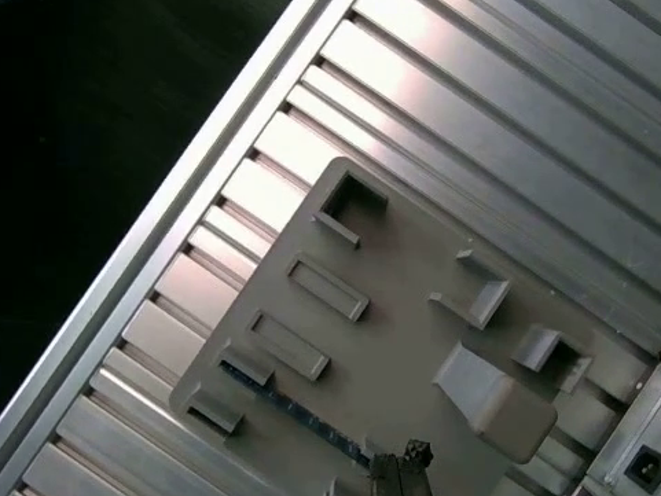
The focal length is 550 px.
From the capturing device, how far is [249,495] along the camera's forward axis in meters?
0.370

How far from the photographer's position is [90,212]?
4.123 ft

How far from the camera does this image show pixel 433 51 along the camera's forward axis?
1.251ft

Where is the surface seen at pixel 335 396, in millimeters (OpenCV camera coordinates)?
(4, 100, 365)

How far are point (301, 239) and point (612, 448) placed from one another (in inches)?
9.97

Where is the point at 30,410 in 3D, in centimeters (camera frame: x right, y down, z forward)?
(-20.6, 11.2, 38.2)

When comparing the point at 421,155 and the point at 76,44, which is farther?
the point at 76,44

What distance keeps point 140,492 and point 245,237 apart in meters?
0.189

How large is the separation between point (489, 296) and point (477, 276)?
0.079 ft

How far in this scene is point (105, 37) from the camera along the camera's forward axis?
1283 mm

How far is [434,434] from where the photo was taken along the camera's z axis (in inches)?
14.24

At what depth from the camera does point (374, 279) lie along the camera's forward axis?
1.209 feet

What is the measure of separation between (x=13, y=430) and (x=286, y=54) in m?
0.323

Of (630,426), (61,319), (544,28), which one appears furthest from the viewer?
(61,319)

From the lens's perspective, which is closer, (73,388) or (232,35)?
(73,388)

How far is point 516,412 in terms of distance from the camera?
224 millimetres

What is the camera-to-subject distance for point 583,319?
36.7 cm
